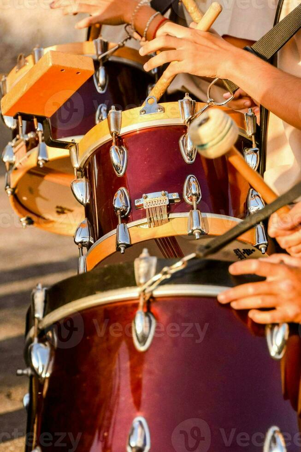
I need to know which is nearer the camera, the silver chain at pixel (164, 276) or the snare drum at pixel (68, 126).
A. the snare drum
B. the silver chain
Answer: B
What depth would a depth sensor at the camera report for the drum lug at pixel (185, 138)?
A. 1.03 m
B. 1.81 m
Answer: B
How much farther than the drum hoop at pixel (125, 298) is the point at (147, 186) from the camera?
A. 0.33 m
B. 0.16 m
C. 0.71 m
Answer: A
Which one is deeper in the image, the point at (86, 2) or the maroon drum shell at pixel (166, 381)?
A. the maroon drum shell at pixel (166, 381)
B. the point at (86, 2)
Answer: B
